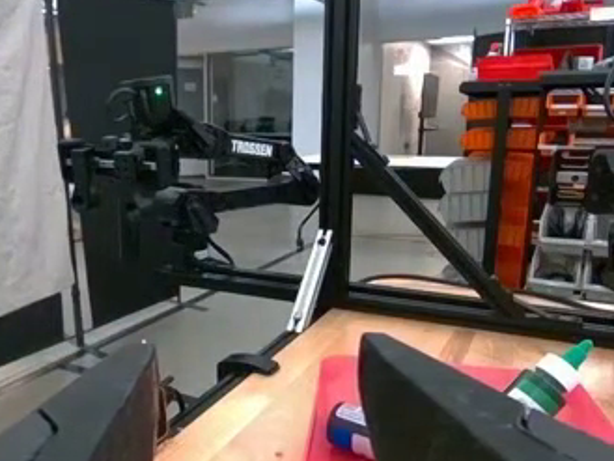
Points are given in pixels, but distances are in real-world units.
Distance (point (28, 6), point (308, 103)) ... 277 centimeters
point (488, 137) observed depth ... 263 centimeters
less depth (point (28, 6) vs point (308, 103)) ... point (28, 6)
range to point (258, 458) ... 46 centimeters
